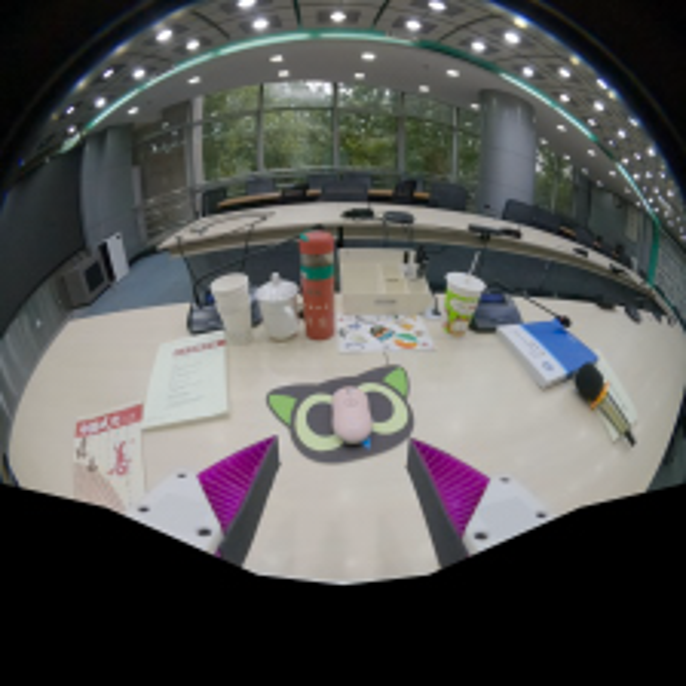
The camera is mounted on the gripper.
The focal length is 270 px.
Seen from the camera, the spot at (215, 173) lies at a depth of 3.70 m.
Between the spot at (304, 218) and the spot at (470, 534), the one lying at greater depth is the spot at (304, 218).
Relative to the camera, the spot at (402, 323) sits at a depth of 0.63 m.
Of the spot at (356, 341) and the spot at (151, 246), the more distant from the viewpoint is the spot at (151, 246).
